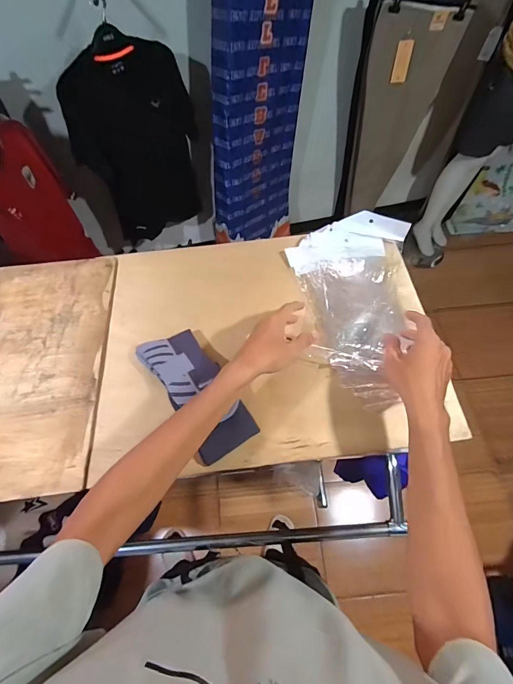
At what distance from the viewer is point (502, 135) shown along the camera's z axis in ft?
4.303

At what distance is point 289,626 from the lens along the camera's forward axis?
1.009 ft

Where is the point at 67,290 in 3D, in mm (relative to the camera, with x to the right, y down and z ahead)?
(-347, -95, 619)

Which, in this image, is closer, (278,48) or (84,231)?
(278,48)

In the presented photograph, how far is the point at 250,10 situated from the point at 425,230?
4.210 ft

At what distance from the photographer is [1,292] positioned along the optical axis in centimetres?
61.9

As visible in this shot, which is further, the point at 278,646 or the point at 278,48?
the point at 278,48

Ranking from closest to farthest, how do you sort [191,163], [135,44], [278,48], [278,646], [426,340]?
[278,646] < [426,340] < [135,44] < [278,48] < [191,163]

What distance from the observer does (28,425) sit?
515 mm

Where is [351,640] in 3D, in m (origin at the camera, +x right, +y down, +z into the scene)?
(0.089, 0.279, 0.315)

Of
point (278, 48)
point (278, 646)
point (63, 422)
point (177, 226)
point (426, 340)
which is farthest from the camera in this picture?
point (177, 226)

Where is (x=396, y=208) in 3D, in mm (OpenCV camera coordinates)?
(835, -798, 2012)

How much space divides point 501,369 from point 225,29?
1784 mm

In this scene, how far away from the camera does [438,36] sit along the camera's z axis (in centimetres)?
115.7

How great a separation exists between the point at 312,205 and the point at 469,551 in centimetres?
178.1

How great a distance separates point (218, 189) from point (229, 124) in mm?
271

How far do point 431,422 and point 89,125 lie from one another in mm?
1310

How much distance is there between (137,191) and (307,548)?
155.8 cm

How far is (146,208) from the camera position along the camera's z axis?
1.460 metres

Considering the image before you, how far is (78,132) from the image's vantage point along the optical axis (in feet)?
3.618

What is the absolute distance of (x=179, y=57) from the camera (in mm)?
1261

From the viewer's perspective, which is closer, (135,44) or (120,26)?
(135,44)

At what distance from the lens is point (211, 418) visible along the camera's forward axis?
0.417 meters
